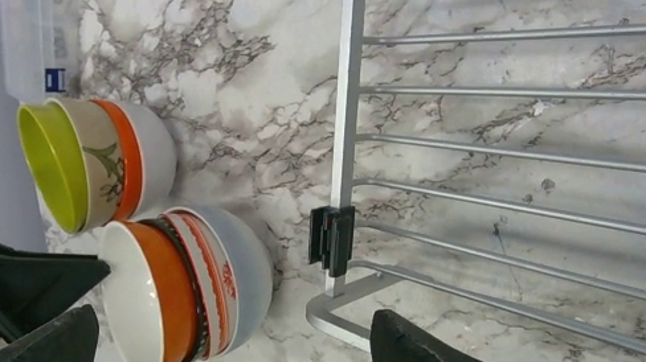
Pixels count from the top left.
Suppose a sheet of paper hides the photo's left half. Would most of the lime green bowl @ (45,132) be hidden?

yes

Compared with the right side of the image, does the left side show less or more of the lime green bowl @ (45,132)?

more

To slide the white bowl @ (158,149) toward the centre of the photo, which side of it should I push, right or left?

left

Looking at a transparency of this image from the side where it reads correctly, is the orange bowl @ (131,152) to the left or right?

left

